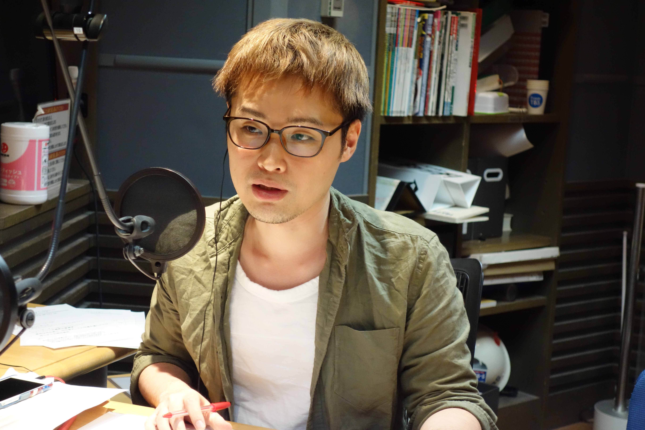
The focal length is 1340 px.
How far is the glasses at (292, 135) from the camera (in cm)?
169.5
